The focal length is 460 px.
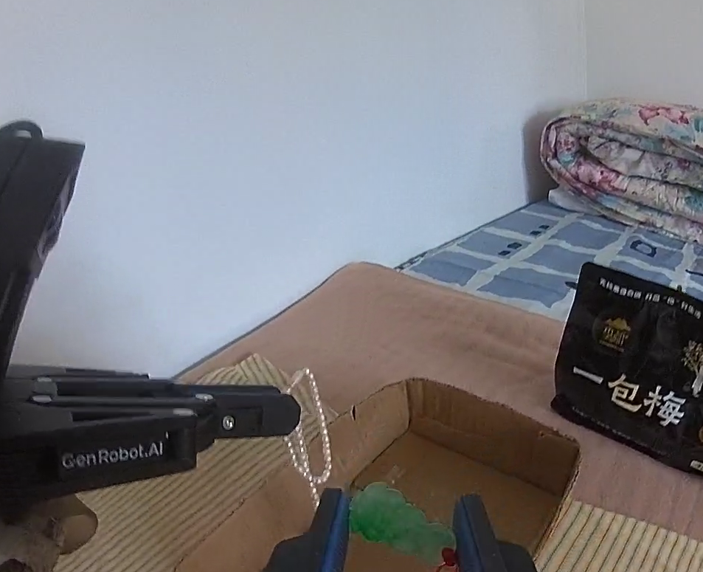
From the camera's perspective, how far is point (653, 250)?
2.673ft

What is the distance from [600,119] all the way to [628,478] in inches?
34.74

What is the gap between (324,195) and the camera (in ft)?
2.184

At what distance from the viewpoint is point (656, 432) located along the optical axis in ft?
1.040

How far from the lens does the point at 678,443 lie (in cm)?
30.1

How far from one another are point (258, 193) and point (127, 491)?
39.0cm

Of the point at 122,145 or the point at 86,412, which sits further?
the point at 122,145

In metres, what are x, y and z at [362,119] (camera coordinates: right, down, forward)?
(0.012, -0.262, 0.677)

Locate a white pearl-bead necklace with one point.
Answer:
[310,439]

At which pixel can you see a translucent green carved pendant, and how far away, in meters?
(395, 524), 0.112 meters

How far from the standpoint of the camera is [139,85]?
425 millimetres

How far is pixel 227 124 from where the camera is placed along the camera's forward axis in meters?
0.521

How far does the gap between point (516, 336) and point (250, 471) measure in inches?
13.62

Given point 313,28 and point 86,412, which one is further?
point 313,28

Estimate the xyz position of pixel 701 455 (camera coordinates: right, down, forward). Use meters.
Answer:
(0.301, 0.129, 0.284)

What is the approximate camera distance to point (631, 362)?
336mm

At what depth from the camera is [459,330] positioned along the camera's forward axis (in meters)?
0.554

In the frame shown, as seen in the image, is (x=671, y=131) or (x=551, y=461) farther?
(x=671, y=131)

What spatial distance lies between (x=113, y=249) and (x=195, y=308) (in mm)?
137
